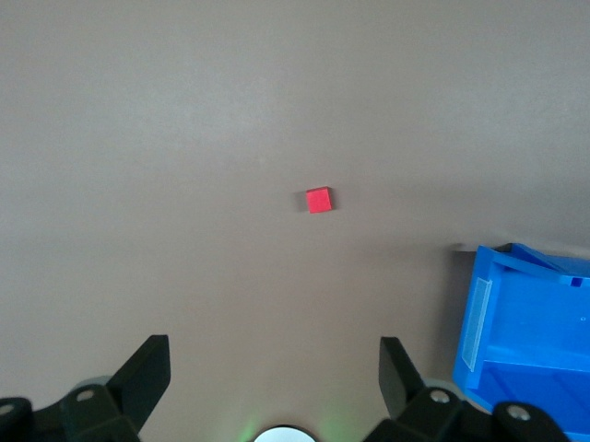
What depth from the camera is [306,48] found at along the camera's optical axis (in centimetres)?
55.3

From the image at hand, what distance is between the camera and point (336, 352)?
658 mm

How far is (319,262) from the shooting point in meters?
0.625

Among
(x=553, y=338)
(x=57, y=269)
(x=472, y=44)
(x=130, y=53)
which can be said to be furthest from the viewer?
(x=57, y=269)

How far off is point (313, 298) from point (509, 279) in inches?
13.13

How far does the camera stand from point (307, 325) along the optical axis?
0.652 m

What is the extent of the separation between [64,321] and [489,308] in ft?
2.525

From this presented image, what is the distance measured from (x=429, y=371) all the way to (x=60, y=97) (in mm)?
810

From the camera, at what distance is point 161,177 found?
0.618 metres

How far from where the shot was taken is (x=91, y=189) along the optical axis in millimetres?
634

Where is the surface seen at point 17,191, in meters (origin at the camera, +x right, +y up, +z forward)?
(-0.514, 0.060, 0.648)

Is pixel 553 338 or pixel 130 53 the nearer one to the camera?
pixel 130 53

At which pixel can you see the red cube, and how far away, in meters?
(318, 200), 0.586 meters

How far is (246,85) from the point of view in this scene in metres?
0.573

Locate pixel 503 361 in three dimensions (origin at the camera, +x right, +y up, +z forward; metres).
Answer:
(0.368, -0.244, 0.632)

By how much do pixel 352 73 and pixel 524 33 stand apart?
25.5 centimetres

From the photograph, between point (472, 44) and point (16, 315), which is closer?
point (472, 44)

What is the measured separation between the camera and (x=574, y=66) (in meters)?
0.528
